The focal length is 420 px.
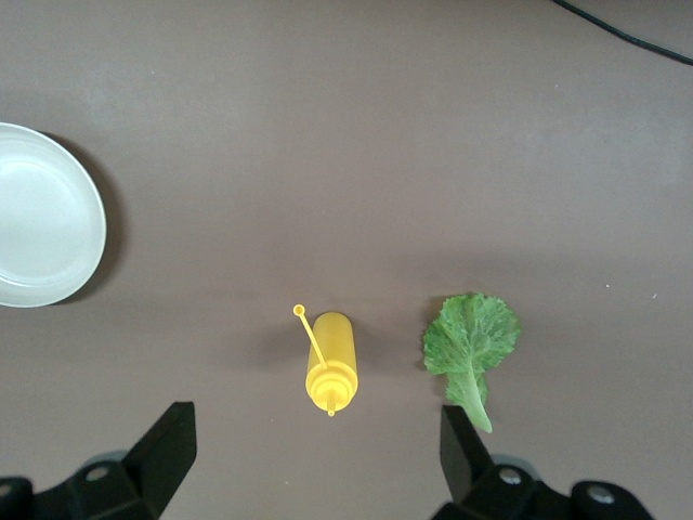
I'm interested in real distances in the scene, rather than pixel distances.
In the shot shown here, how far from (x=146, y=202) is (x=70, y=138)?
0.102 metres

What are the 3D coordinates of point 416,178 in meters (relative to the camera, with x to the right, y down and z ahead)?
(0.076, -0.095, 0.478)

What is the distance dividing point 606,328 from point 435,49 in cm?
40.1

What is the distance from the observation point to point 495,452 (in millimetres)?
564

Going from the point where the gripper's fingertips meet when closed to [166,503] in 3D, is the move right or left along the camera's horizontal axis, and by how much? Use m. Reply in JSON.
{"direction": "left", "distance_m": 0.045}

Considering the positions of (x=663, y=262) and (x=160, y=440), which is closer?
(x=160, y=440)

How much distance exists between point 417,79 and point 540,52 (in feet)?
0.455

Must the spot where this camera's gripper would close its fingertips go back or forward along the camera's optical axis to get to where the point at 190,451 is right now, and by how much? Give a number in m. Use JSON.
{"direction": "back", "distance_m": 0.020}

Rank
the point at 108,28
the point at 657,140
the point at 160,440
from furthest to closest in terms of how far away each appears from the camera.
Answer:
the point at 657,140 → the point at 108,28 → the point at 160,440

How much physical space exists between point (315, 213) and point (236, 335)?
0.582ft

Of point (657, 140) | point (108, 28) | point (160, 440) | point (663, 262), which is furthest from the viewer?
point (663, 262)

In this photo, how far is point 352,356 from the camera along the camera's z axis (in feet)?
1.363

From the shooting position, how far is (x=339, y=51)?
17.53 inches

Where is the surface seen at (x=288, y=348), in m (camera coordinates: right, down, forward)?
(-0.075, 0.107, 0.517)

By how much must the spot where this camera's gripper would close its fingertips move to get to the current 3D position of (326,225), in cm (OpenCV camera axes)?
(-1.6, -10.1, 32.2)

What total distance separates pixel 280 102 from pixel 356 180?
11.8cm

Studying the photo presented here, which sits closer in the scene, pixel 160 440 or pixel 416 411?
pixel 160 440

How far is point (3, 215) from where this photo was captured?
46.2 cm

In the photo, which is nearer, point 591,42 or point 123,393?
point 591,42

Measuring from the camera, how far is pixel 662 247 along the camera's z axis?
0.510m

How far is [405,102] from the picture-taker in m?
0.459

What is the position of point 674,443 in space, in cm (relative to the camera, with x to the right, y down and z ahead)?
(44.7, 25.0, 57.3)

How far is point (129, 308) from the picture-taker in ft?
1.633

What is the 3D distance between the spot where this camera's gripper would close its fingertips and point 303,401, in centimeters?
39.2

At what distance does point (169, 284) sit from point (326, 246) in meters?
0.191

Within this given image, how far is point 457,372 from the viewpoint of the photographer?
19.92 inches

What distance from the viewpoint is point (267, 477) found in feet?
1.828
